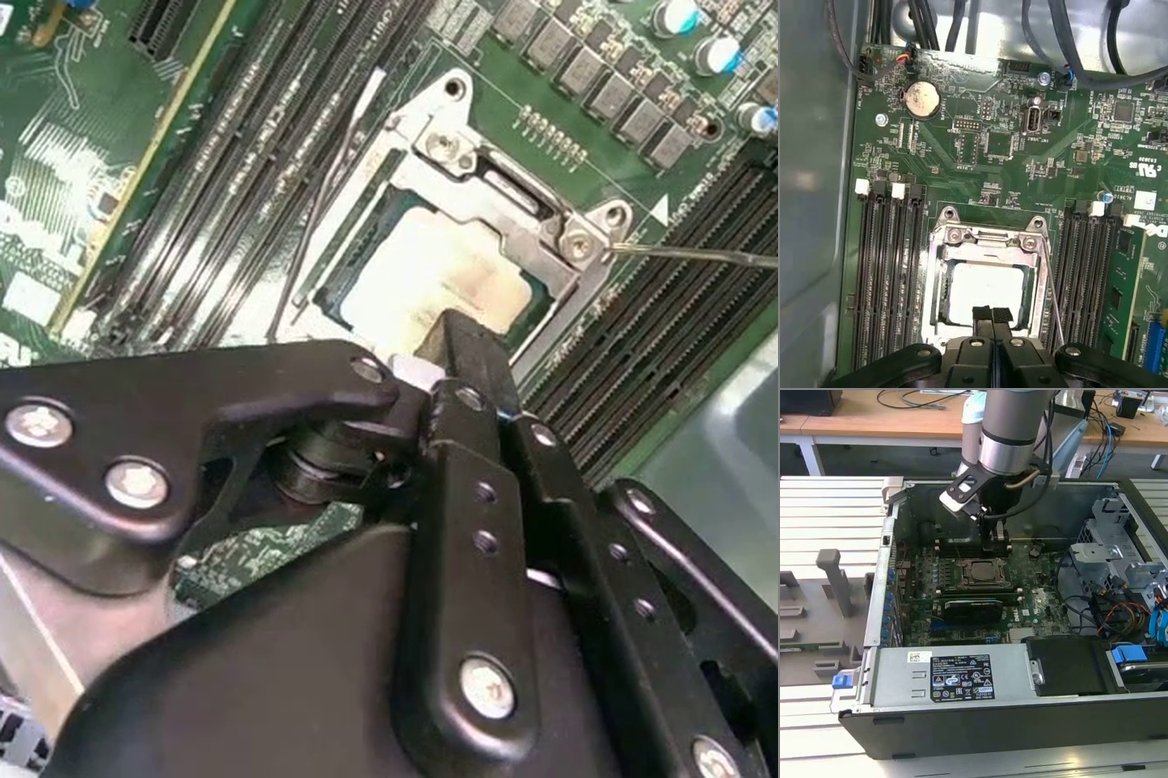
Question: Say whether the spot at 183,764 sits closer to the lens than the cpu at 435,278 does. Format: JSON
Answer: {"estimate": true}

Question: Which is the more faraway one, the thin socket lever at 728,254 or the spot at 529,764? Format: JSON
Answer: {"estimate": "thin socket lever at 728,254"}

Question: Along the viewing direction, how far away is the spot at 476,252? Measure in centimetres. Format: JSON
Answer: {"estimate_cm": 18.9}

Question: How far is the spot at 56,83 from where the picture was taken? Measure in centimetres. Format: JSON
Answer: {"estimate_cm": 17.8}

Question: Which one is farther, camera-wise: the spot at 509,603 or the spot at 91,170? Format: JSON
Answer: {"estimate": "spot at 91,170"}

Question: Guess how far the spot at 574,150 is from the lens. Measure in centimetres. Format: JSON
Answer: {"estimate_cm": 18.3}

